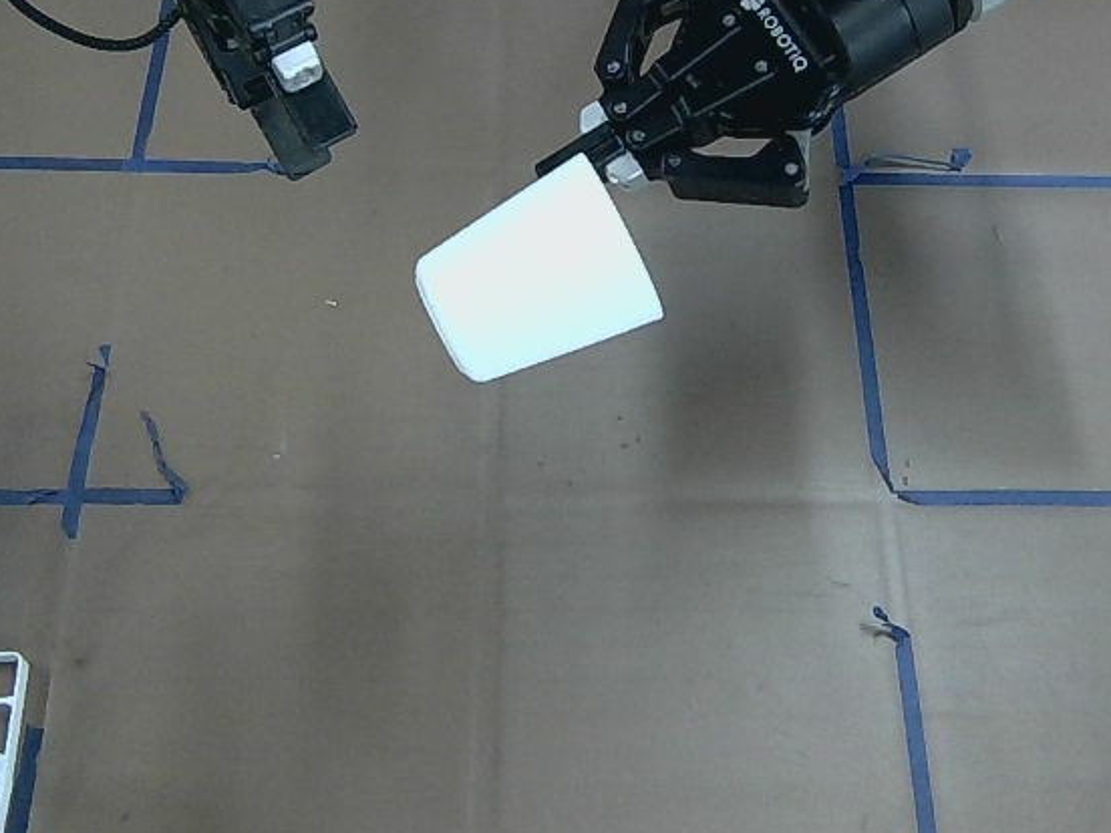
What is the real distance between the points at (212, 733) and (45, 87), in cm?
47.7
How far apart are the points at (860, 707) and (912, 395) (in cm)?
20.5
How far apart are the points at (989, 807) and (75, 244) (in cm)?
66.6
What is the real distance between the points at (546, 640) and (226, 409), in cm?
24.8
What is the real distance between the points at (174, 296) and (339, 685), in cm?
28.0
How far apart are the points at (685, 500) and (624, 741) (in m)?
0.149
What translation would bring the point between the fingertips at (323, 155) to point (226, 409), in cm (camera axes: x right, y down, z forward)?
-11.5, 13.2, 27.2
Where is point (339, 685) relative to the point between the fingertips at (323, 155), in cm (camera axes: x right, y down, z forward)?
-3.0, 28.1, 19.1
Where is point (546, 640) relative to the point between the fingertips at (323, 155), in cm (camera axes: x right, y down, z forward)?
8.7, 26.0, 20.7
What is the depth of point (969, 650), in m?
0.822
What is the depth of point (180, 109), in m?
0.985
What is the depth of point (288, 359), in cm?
89.2
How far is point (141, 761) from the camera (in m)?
0.767
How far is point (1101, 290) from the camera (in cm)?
94.5
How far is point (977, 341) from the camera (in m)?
0.923
